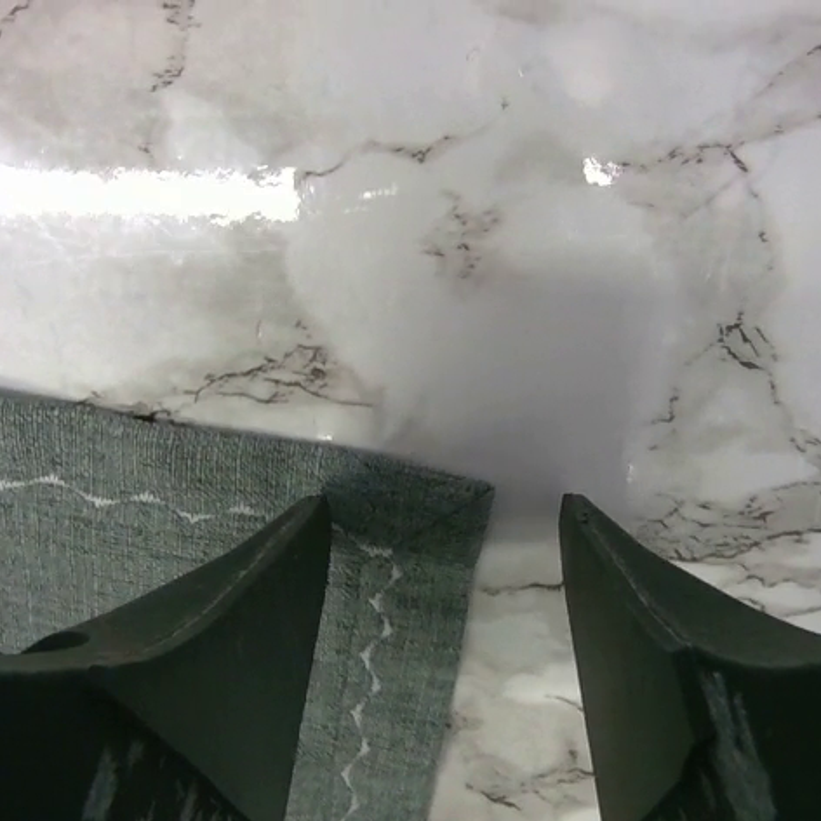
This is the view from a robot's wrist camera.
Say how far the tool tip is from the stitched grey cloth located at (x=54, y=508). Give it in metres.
0.093 m
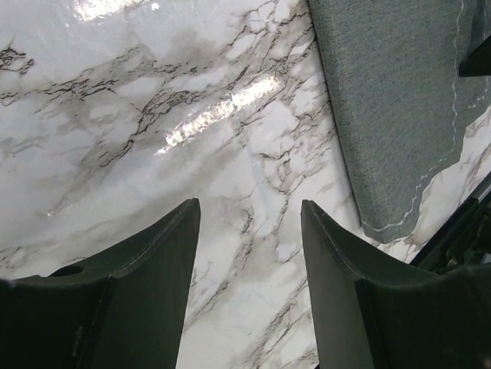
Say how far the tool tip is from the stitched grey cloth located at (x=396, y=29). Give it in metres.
0.222 m
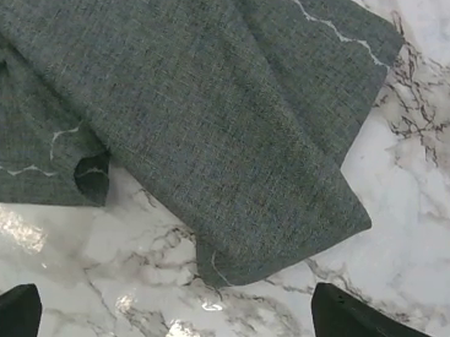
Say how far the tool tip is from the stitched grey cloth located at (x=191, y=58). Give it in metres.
0.149 m
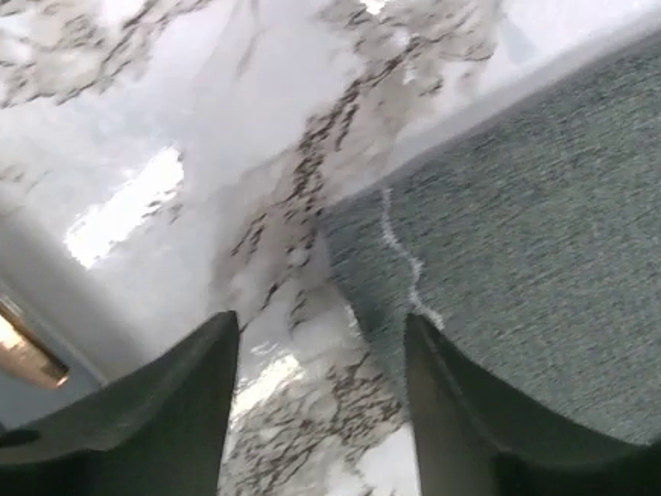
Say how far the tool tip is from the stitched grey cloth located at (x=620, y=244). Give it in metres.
0.098 m
